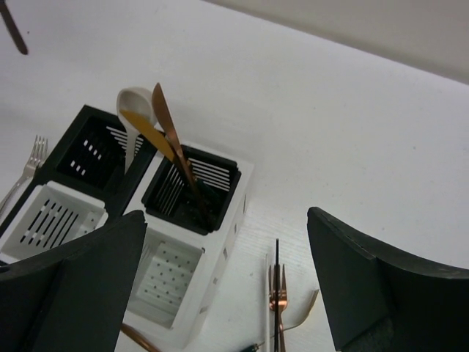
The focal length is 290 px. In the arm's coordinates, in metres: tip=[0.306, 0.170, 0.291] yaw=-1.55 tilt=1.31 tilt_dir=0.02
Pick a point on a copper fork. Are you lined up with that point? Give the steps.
Copper fork: at (282, 295)
Going straight down, the gripper lands at: (230, 276)
Gap right in the image ~ 0.066 m
Gap up in the image ~ -0.025 m
Image right, in the arm's axes = (cos(yaw), sin(yaw)) = (cos(-1.55), sin(-1.55)) = (0.021, -1.000)
Image up, in the arm's axes = (-sin(yaw), cos(yaw)) = (1.000, 0.021)
Move = gap right * image right + gap up * image up = 0.066 * (0.021, -1.000) + (-0.025) * (1.000, 0.021) = (-0.024, -0.067) m
Goal = tip + move = (0.306, 0.170) + (-0.024, -0.067) = (0.282, 0.103) m
Distance to move = sqrt((-0.024)**2 + (-0.067)**2) = 0.071 m
Lined up (within 0.02 m)? 0.071 >= 0.02, so no
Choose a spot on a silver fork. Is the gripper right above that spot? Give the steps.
Silver fork: at (38, 155)
Going straight down, the gripper lands at: (230, 276)
Gap right in the image ~ -0.302 m
Gap up in the image ~ 0.178 m
Image right, in the arm's axes = (cos(yaw), sin(yaw)) = (cos(-1.55), sin(-1.55)) = (0.021, -1.000)
Image up, in the arm's axes = (-sin(yaw), cos(yaw)) = (1.000, 0.021)
Move = gap right * image right + gap up * image up = -0.302 * (0.021, -1.000) + 0.178 * (1.000, 0.021) = (0.172, 0.306) m
Goal = tip + move = (0.306, 0.170) + (0.172, 0.306) = (0.478, 0.476) m
Distance to move = sqrt(0.172**2 + 0.306**2) = 0.351 m
Lined up (within 0.02 m)? 0.351 >= 0.02, so no
